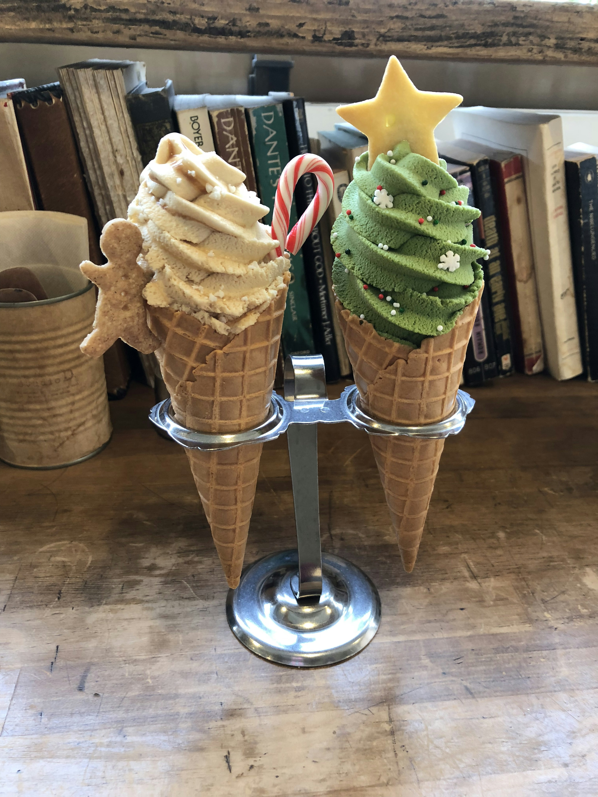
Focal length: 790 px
bigger of the gingerbread man cookie at pixel x=119, y=292 and the white book at pixel x=540, y=218	The white book.
object width the metal ice cream cone holder	6.9 inches.
the black book at pixel x=311, y=243 real-world length	8.8 inches.
the waffle cone at pixel x=221, y=408 tip-to-tip length	5.3 inches.
greater camera distance (the metal ice cream cone holder, the white book at pixel x=540, y=218)	The white book.
the black book at pixel x=311, y=243 camera range	24.3 inches.
